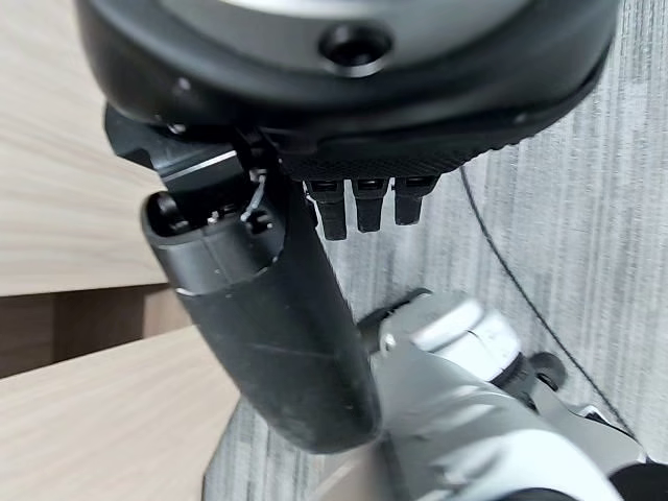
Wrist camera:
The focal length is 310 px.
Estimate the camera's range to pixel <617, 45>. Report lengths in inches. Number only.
19.8
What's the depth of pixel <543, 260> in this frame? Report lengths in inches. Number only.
20.9
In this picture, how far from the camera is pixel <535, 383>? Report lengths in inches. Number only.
14.1
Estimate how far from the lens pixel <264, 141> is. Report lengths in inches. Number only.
2.5
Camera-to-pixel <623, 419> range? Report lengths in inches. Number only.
19.9
